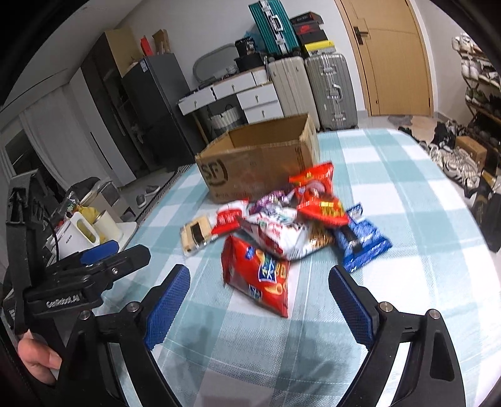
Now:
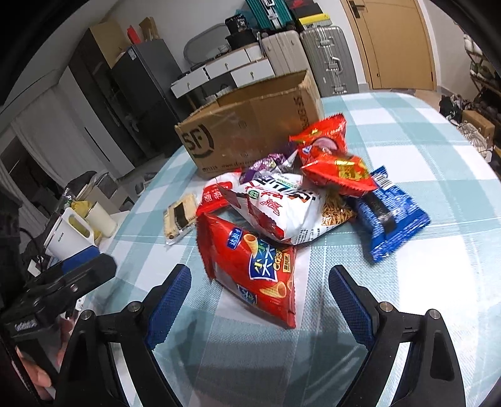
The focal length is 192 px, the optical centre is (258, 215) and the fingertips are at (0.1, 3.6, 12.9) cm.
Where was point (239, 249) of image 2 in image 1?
[252, 260]
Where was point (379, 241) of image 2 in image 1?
[348, 260]
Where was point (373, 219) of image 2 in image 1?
[345, 244]
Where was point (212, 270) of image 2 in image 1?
[228, 276]
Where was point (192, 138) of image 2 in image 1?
[209, 169]
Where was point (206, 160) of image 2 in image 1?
[219, 188]
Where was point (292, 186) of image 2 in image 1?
[289, 218]
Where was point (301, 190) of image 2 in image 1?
[295, 222]
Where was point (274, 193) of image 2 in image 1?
[277, 224]
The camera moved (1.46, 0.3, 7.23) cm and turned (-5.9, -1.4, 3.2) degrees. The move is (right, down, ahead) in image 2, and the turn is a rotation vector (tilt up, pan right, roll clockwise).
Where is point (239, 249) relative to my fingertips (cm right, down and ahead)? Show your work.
Match in image 1: (252, 260)
Lens distortion: small
Corrected for the turn = (252, 260) rotated by (5.9, 1.4, -3.2) degrees = (259, 240)
Disparity in x = 259 − 239 = 20 px
Pixels from centre = 259 − 258 = 1 px
Depth = (focal length × move right − pixels from centre × move ahead) / disparity = (192 × 1.46 − 1 × 7.23) / 20 = (280.32 − 7.23) / 20 = 273.09 / 20 = 13.7 cm
Right of the camera = (x − centre x) × depth / focal length = (239 − 258) × 13.7 / 192 = -1.4 cm
Down from the camera = (y − centre y) × depth / focal length = (249 − 215) × 13.7 / 192 = 2.4 cm
From the fingertips = (right, down, depth) − fingertips = (-1.4, 2.4, 13.7) − (0.1, 3.6, 12.9) = (-1.5, -1.2, 0.8) cm
Between the fingers? maybe
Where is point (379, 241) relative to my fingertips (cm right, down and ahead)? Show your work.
Match in image 1: (348, 260)
Lens distortion: too large to triangulate
Estimated depth ≈ 13.9 cm
Right of the camera ≈ 10.3 cm
Down from the camera ≈ 2.3 cm
From the fingertips = (right, down, depth) − fingertips = (10.3, 2.3, 13.9) − (0.1, 3.6, 12.9) = (10.2, -1.3, 1.0) cm
Between the fingers? no
